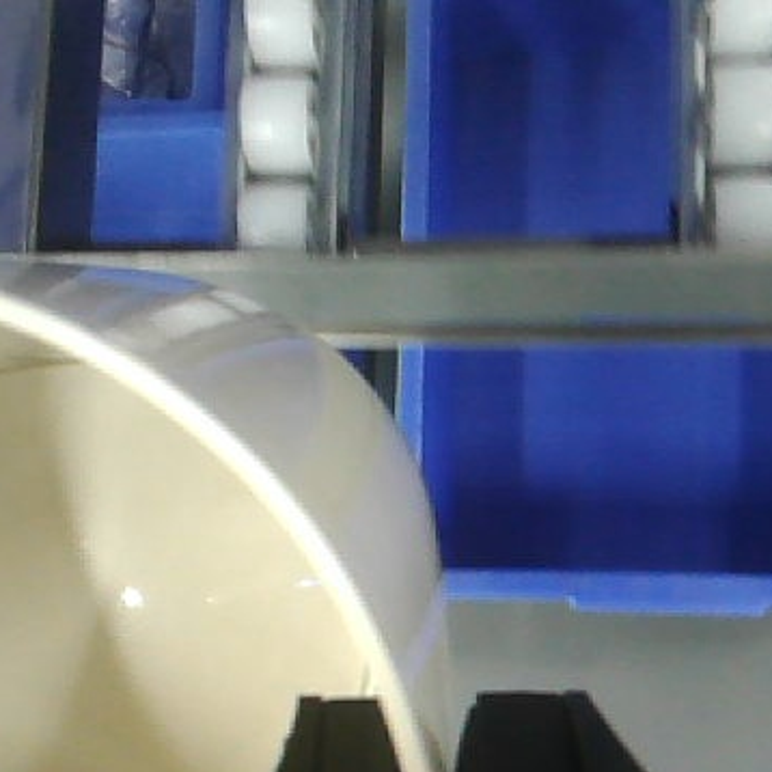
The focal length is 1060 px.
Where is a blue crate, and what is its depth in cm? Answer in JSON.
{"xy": [665, 479], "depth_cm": 91.1}
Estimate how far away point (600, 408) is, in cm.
90.9
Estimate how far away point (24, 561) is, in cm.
17.6
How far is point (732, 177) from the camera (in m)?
0.34
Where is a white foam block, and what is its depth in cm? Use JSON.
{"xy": [277, 106], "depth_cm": 34.0}
